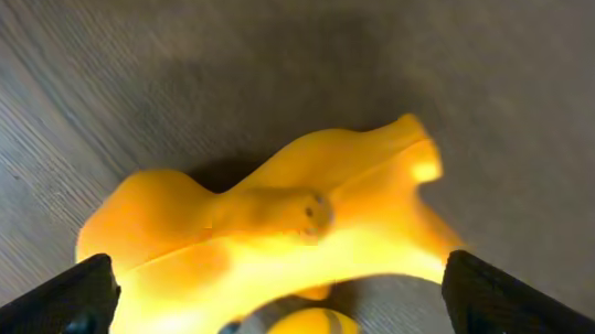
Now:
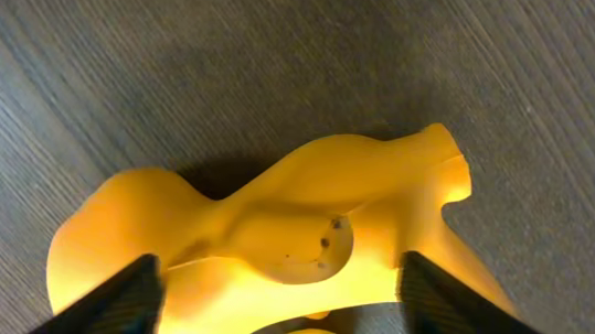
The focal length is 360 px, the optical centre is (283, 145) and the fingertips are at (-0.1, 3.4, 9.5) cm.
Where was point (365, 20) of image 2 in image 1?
[346, 29]
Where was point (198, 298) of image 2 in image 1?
[206, 276]
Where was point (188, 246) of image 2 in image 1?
[196, 233]
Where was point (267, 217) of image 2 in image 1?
[260, 198]
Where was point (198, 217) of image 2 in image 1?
[203, 209]
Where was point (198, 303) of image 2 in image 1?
[206, 281]
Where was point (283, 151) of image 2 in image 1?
[277, 147]
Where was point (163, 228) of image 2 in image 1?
[175, 220]
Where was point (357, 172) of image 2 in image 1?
[339, 159]
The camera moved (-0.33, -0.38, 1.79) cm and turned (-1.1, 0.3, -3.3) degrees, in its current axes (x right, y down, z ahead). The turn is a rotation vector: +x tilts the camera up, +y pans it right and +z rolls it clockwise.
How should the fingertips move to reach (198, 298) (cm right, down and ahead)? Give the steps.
In image 1: (206, 276)
Lens distortion: small
Corrected for the turn = (206, 276) rotated by (1.1, -0.3, 3.3) degrees = (197, 264)
Shift in y = 264 − 298 = -34 px
Pixels from centre = 264 − 145 = 119 px
Depth = (focal length × move down − pixels from centre × move ahead) ÷ shift = (360 × (-0.38) − 119 × 1.79) ÷ (-34) = (-136.8 − 213.01) ÷ (-34) = -349.81 ÷ (-34) = 10.3 cm
Right of the camera = (x − centre x) × depth ÷ focal length = (198 − 283) × 10.3 ÷ 360 = -2.4 cm
Down from the camera = (y − centre y) × depth ÷ focal length = (298 − 145) × 10.3 ÷ 360 = 4.4 cm
Offset = (right, down, depth) − fingertips = (-2.4, 4.4, 10.3) − (-0.1, 3.4, 9.5) = (-2.3, 1.0, 0.8) cm
Is that point where the fingertips would close? maybe
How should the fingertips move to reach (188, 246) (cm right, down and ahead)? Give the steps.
In image 1: (196, 233)
Lens distortion: small
Corrected for the turn = (196, 233) rotated by (1.1, -0.3, 3.3) degrees = (190, 221)
Shift in y = 221 − 246 = -25 px
Pixels from centre = 221 − 145 = 76 px
Depth = (focal length × move down − pixels from centre × move ahead) ÷ shift = (360 × (-0.38) − 76 × 1.79) ÷ (-25) = (-136.8 − 136.04) ÷ (-25) = -272.84 ÷ (-25) = 10.9 cm
Right of the camera = (x − centre x) × depth ÷ focal length = (188 − 283) × 10.9 ÷ 360 = -2.9 cm
Down from the camera = (y − centre y) × depth ÷ focal length = (246 − 145) × 10.9 ÷ 360 = 3.1 cm
Offset = (right, down, depth) − fingertips = (-2.9, 3.1, 10.9) − (-0.1, 3.4, 9.5) = (-2.8, -0.3, 1.4) cm
Is that point where the fingertips would close? maybe
